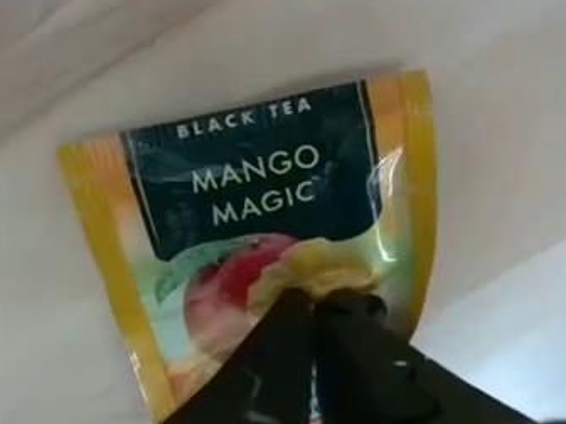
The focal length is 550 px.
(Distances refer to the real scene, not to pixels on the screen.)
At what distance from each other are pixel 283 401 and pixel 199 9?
0.062m

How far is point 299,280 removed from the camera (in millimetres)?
102

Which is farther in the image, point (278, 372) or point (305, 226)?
point (305, 226)

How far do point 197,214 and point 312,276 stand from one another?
0.024 meters

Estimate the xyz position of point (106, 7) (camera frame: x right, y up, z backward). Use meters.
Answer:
(-0.028, 0.033, -0.088)

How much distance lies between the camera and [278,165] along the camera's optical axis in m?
0.096

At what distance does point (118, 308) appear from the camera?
10.2cm

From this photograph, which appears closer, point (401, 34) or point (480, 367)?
point (401, 34)

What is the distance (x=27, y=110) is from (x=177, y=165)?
2.7 centimetres

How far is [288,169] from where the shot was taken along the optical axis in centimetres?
9.6

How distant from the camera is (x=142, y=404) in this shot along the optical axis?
115 mm

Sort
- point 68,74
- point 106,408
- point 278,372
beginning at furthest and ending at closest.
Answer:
1. point 106,408
2. point 68,74
3. point 278,372

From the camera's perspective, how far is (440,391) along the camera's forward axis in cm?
6.6

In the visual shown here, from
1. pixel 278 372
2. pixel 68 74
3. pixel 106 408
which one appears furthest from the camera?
pixel 106 408

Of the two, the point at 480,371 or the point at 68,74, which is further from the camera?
the point at 480,371

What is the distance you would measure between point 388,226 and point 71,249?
5.9cm

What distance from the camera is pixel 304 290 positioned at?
10.3 cm

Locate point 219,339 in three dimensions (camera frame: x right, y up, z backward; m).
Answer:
(-0.012, -0.024, -0.104)

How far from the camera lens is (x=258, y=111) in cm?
9.3

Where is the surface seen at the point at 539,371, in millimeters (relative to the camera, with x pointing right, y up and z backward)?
(57, -36, -123)

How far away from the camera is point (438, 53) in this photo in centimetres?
9.6

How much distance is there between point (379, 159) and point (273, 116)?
2.0 centimetres

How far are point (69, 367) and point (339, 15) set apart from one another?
0.085 metres
